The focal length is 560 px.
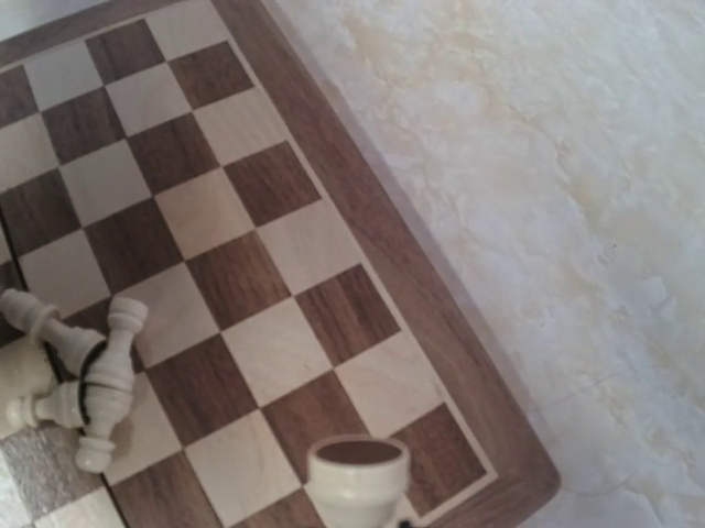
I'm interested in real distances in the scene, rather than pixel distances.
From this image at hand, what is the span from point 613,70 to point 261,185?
22.9 cm

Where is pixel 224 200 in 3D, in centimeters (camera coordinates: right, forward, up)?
(-4.8, 21.7, 2.5)

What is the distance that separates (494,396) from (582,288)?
0.084 metres

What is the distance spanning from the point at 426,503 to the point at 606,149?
210 mm

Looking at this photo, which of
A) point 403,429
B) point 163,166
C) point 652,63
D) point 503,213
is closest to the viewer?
point 403,429

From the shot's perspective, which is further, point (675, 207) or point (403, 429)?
point (675, 207)

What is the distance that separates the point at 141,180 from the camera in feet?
0.704

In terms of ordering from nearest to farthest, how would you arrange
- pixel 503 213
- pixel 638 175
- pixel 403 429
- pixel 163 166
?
pixel 403 429 < pixel 163 166 < pixel 503 213 < pixel 638 175

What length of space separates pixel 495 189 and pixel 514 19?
0.123 m

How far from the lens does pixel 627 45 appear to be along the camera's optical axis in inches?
12.63

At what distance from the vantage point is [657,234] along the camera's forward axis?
0.893 ft

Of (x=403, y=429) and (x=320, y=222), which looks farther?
(x=320, y=222)

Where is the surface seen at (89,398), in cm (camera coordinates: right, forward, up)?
(-8.4, 17.0, -4.4)

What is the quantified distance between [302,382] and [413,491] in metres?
0.055

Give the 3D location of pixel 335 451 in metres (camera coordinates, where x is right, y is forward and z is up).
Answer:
(-0.002, 0.089, -0.030)

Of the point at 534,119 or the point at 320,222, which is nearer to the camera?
the point at 320,222

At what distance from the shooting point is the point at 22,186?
206 millimetres

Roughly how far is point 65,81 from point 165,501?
0.589ft

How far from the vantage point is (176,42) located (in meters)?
0.241

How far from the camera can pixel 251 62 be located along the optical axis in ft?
0.797

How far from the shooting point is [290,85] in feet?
0.791

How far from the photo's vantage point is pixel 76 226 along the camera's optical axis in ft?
0.669

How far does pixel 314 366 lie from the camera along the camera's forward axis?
0.199m
